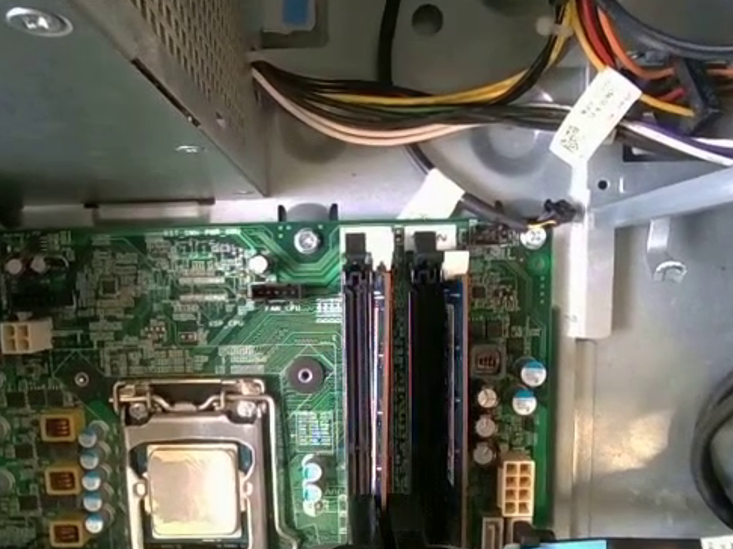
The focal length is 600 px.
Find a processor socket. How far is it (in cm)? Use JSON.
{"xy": [193, 477], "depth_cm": 19.7}
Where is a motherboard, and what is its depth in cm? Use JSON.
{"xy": [100, 415], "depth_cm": 19.8}
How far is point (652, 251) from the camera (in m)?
0.20
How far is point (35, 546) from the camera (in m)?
0.21
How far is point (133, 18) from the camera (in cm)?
7.4
